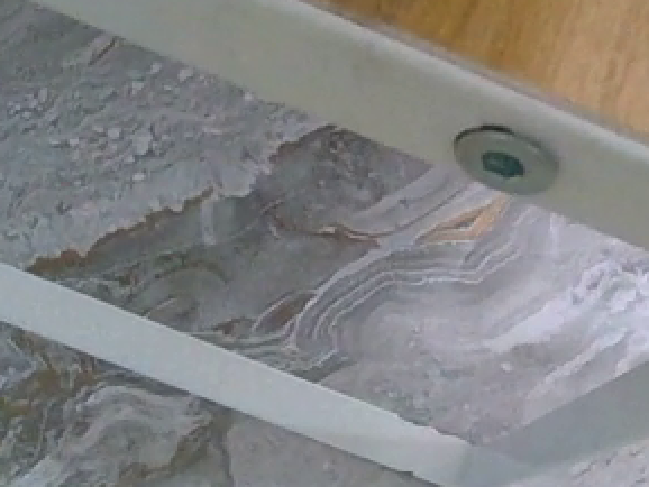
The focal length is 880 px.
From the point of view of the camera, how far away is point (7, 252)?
8.43 inches

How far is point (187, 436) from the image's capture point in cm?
20.5

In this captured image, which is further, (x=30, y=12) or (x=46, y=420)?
(x=30, y=12)

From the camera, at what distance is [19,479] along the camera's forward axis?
0.20 metres

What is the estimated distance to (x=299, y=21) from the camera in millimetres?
58

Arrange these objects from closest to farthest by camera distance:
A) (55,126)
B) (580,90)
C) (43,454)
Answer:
1. (580,90)
2. (43,454)
3. (55,126)

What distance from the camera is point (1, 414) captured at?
20.2cm

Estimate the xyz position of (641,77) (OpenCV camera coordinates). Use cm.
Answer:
(2.2, -1.2, 5.9)

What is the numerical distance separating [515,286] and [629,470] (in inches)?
2.14

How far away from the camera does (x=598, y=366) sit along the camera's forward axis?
223 mm

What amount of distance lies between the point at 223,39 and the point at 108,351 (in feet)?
0.52

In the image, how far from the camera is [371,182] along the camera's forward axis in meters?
0.23

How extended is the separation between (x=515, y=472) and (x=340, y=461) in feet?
0.15

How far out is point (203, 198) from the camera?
0.23m

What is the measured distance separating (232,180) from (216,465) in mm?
70

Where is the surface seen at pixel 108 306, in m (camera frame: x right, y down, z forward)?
(-0.049, 0.014, 0.213)

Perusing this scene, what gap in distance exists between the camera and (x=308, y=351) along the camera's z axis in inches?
8.47

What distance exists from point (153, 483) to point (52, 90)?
0.329ft

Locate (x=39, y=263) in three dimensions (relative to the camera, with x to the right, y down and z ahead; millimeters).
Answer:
(-66, 5, 214)

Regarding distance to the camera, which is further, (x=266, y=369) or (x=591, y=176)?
(x=266, y=369)

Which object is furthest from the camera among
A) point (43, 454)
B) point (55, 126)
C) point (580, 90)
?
point (55, 126)

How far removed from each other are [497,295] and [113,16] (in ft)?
0.57

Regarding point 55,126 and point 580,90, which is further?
point 55,126
